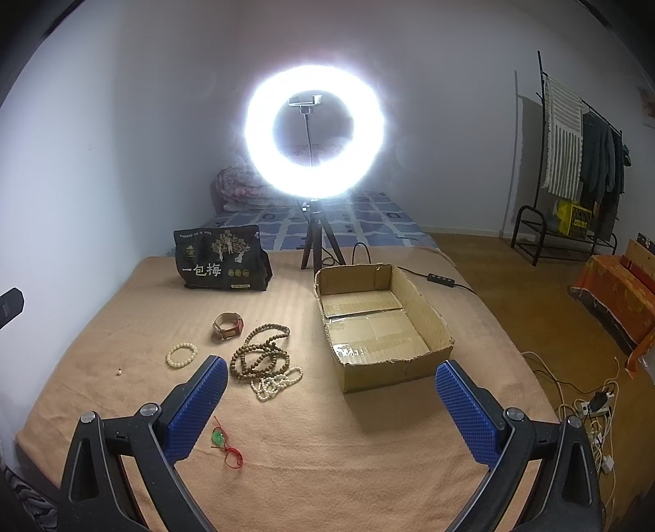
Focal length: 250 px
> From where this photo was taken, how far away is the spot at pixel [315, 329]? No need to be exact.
45 cm.
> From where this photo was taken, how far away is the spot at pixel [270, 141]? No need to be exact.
45 cm.
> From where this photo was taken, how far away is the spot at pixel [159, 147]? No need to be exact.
69 cm.
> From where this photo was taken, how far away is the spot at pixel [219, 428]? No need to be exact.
27 cm.
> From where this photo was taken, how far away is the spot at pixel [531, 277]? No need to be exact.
126 cm.
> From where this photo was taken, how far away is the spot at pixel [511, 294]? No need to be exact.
111 cm.
